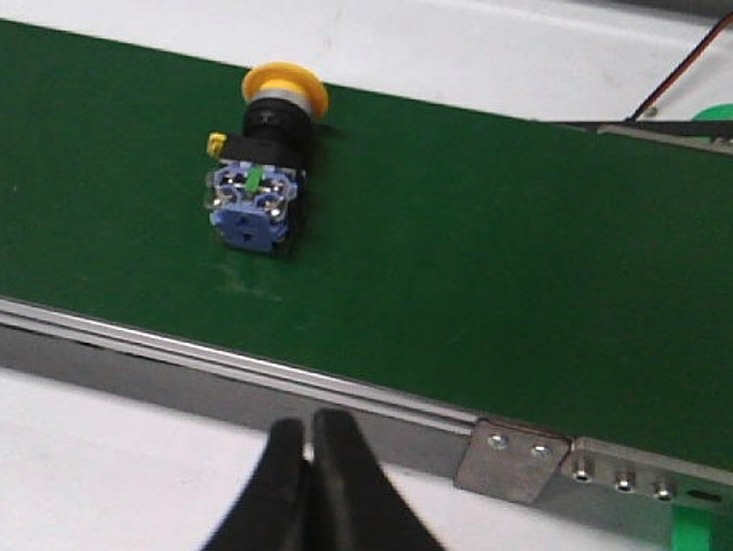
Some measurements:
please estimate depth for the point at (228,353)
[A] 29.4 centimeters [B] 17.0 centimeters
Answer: [A] 29.4 centimeters
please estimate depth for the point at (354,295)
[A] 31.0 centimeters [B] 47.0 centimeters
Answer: [A] 31.0 centimeters
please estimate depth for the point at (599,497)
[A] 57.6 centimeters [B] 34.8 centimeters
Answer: [B] 34.8 centimeters
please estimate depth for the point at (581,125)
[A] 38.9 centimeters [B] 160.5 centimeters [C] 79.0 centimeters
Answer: [A] 38.9 centimeters
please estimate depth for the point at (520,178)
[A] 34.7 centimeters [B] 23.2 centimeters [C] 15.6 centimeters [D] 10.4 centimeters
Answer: [A] 34.7 centimeters
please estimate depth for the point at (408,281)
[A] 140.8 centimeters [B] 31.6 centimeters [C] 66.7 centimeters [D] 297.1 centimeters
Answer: [B] 31.6 centimeters
